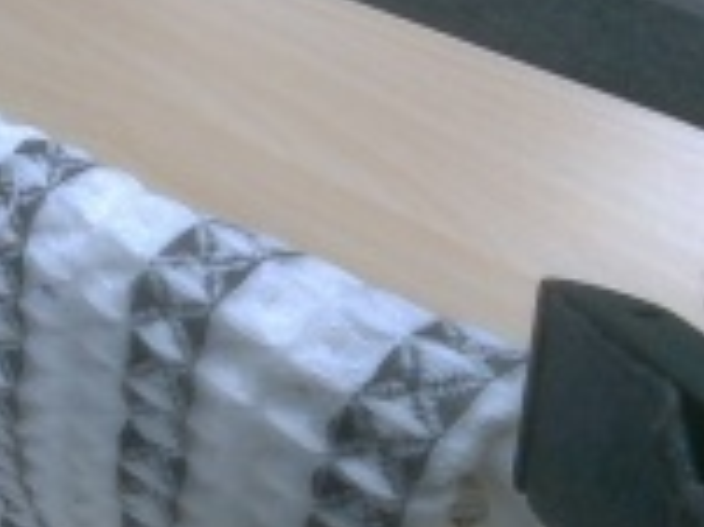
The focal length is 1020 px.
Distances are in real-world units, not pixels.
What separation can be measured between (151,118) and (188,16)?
0.083m

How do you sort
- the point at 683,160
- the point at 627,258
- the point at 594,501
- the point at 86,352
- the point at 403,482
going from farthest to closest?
1. the point at 683,160
2. the point at 627,258
3. the point at 86,352
4. the point at 403,482
5. the point at 594,501

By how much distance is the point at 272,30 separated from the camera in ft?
1.704

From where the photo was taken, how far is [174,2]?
21.02 inches

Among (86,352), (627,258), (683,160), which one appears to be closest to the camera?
(86,352)

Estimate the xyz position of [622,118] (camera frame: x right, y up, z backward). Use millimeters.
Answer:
(115, 64, -484)

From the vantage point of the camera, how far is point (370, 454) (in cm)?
13.8

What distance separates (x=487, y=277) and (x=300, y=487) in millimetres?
278

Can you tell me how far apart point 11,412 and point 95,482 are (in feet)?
0.066

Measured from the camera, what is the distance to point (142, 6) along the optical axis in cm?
53.1

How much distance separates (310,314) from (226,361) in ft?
0.045

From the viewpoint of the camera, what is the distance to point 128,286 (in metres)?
0.148

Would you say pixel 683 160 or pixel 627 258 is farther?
pixel 683 160

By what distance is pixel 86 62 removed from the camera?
497 mm

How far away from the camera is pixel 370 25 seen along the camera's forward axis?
526mm

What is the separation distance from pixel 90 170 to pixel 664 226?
0.323 metres

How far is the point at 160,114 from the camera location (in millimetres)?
474

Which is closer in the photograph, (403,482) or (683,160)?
(403,482)

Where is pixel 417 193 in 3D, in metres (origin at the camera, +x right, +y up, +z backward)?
(0.025, 0.029, -0.445)

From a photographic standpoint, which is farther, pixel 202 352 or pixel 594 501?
pixel 202 352

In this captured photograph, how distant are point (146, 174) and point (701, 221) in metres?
0.228

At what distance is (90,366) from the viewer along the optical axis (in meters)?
0.160

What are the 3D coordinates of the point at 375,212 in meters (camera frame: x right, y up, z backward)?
(0.007, 0.021, -0.436)
